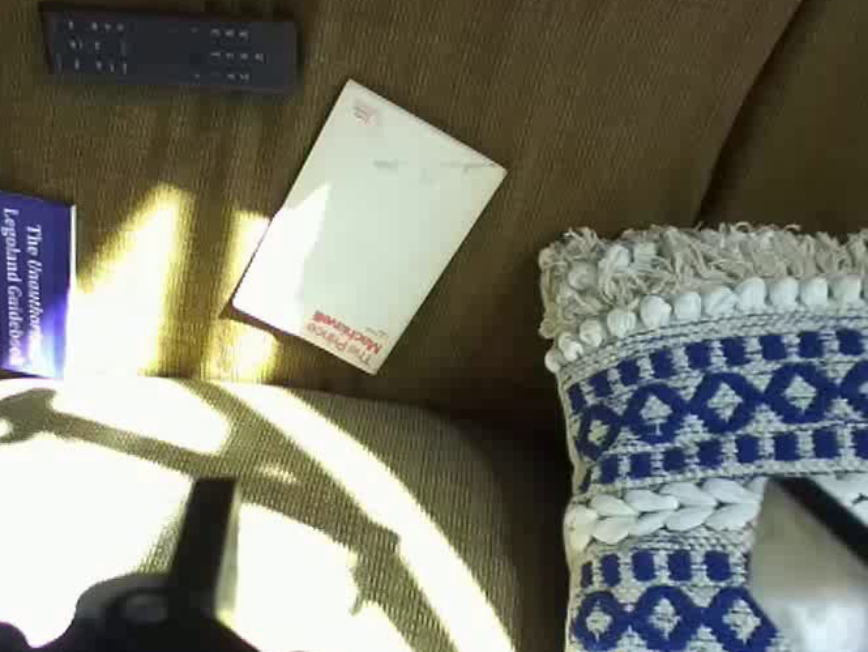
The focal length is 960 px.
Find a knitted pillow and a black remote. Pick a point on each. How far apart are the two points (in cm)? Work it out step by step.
Knitted pillow: pixel (770, 352), depth ~ 58.1 cm
Black remote: pixel (110, 45), depth ~ 63.1 cm
Difference across the image ~ 45.9 cm
Depth difference = 63.1 - 58.1 = 5.0 cm
Total distance = sqrt(difference across the image**2 + depth difference**2) = sqrt(45.9**2 + 5.0**2) = 46.2 cm
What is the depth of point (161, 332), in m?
0.763
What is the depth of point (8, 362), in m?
0.788
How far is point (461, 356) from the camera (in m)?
0.735
